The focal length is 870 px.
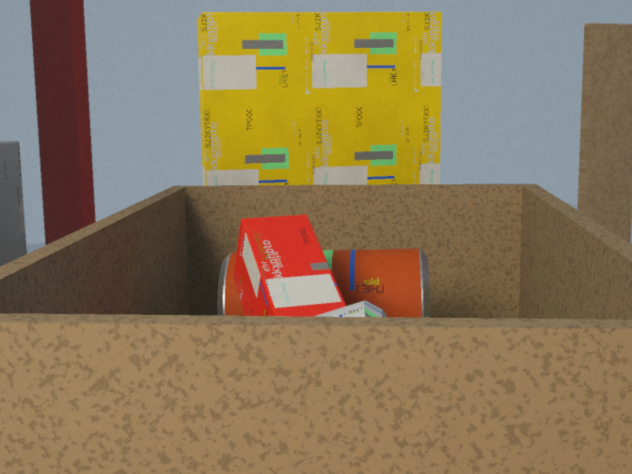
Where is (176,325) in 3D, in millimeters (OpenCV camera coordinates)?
(-42, 26, 258)

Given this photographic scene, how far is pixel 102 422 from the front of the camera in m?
0.265

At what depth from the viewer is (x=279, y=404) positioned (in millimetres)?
260

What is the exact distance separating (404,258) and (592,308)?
0.416 ft

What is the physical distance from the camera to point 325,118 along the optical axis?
2.206ft

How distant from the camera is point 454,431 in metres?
0.257

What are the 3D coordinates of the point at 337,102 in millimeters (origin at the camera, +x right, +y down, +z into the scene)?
(16, -104, 672)

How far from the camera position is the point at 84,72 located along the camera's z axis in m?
2.502

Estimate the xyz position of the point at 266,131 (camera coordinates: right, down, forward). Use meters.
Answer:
(-0.038, -0.081, 0.665)

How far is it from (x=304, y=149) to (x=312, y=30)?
90 mm

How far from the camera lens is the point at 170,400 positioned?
10.32 inches

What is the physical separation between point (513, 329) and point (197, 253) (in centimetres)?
41.0

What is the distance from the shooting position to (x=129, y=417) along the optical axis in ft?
0.866

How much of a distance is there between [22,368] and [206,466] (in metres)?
0.064

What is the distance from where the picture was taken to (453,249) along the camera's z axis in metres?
0.620

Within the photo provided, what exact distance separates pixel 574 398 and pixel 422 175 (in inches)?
17.81

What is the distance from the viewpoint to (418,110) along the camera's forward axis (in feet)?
2.248
